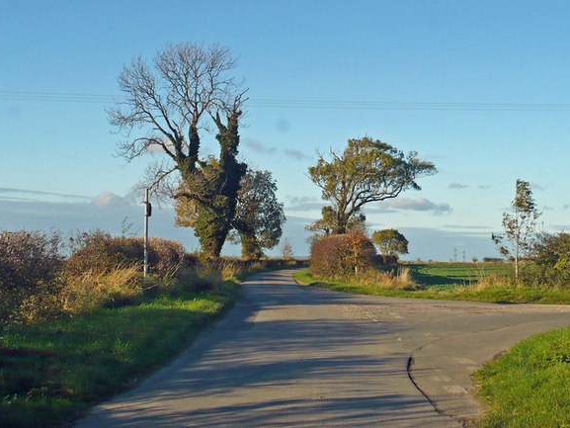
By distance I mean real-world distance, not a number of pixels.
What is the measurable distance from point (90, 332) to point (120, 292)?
5948 mm

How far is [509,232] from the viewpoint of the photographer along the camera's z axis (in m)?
27.4

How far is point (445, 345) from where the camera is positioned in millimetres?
12175

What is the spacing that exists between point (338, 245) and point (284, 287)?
7.13 meters

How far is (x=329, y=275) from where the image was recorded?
40325mm

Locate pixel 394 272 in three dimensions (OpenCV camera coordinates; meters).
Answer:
(8.49, 4.51, 44.23)

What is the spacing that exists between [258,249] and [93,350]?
59.2m

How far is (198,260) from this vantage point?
3516 cm

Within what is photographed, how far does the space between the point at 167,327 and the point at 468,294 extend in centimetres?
1681

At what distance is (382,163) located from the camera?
54881 millimetres

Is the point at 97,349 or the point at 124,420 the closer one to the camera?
the point at 124,420

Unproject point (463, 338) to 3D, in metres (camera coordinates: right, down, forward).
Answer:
(4.12, 2.87, 13.15)

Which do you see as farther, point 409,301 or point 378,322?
point 409,301

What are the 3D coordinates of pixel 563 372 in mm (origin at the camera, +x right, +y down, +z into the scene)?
(3654, 2073, 7478)

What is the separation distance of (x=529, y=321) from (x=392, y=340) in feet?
18.7

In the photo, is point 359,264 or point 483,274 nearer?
point 483,274

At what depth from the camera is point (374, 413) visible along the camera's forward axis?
6716mm

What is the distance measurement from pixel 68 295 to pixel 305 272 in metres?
40.7

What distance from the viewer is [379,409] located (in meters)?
6.89

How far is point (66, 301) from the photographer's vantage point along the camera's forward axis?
43.3 ft

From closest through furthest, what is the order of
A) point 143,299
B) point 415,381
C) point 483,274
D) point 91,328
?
point 415,381, point 91,328, point 143,299, point 483,274

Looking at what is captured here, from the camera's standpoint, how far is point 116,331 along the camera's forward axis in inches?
449

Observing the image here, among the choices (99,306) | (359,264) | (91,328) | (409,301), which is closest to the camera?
(91,328)
